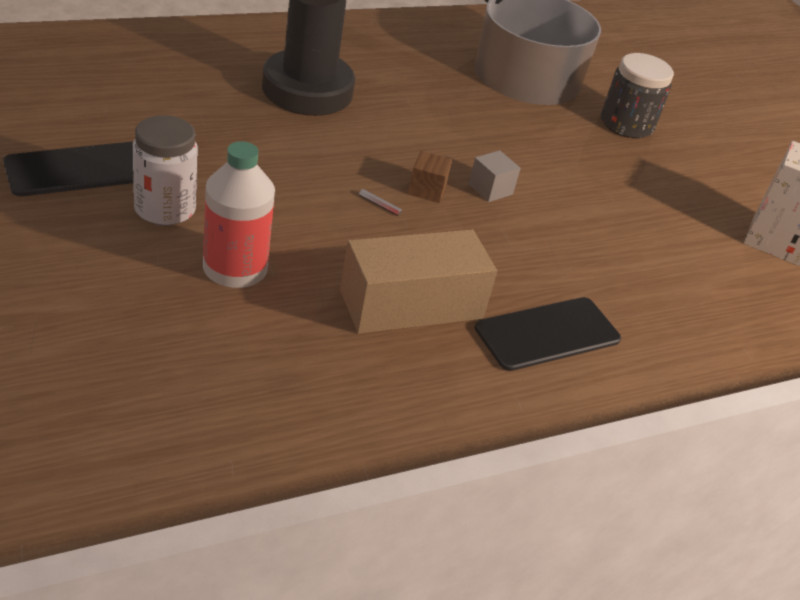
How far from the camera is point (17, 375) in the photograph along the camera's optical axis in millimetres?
918

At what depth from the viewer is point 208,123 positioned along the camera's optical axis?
1.273 metres

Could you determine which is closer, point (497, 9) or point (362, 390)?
point (362, 390)

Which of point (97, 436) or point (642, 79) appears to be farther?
point (642, 79)

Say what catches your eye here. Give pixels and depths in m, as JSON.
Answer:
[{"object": "phone", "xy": [546, 333], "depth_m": 1.066}, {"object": "pot", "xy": [534, 61], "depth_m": 1.399}]

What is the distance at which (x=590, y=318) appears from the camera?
109.6 cm

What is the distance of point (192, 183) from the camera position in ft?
3.579

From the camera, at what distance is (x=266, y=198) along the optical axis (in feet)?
3.272

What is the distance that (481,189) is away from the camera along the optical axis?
124.7cm

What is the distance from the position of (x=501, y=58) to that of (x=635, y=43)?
1.130 feet

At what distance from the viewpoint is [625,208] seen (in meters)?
1.282

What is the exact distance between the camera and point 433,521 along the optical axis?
71.3 cm

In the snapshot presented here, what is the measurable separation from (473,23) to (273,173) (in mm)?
560

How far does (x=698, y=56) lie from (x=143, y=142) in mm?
1007

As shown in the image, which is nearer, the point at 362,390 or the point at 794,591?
the point at 362,390

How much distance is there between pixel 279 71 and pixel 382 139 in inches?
6.61

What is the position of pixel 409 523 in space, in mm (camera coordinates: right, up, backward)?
(7, -158, -701)

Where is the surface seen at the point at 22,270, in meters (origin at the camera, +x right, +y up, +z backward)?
(-0.388, 0.030, -1.021)
